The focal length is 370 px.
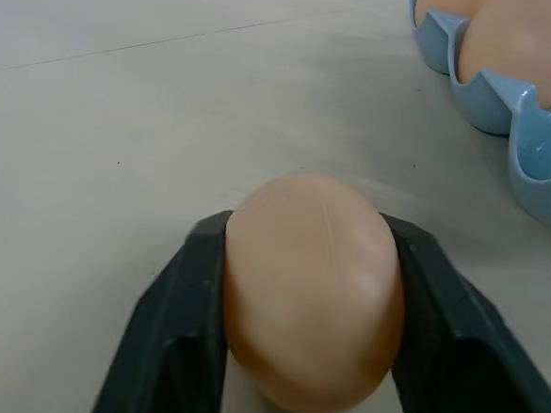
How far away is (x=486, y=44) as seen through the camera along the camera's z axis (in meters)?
0.128

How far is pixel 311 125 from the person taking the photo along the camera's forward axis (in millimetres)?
150

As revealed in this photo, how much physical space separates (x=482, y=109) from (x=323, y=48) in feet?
0.319

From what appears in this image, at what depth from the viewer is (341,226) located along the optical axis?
0.238 feet

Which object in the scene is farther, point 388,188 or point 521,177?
point 388,188

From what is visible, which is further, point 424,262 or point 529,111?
point 529,111

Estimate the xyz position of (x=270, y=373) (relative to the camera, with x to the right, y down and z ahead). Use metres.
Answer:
(-0.001, 0.030, 0.068)

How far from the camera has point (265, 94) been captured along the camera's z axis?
0.534 feet

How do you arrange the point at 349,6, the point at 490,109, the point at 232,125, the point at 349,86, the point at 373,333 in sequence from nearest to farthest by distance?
the point at 373,333, the point at 490,109, the point at 232,125, the point at 349,86, the point at 349,6

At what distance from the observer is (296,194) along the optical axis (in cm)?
8.0

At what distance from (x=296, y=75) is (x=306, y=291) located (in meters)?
0.134

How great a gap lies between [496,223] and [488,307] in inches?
2.68

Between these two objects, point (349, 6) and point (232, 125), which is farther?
point (349, 6)

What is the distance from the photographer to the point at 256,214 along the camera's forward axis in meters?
0.078

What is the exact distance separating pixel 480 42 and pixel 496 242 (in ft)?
0.234

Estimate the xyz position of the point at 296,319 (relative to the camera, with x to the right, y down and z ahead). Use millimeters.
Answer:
(4, 20, 65)

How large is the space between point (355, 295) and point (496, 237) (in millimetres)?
74

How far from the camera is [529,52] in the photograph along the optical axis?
0.399ft

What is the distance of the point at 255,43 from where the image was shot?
0.195 metres

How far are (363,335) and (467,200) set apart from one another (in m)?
0.081

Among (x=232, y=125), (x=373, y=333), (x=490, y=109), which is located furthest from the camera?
(x=232, y=125)

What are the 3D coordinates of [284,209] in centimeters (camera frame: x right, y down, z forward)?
(0.2, 0.1, 7.6)

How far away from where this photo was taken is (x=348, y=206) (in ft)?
0.254
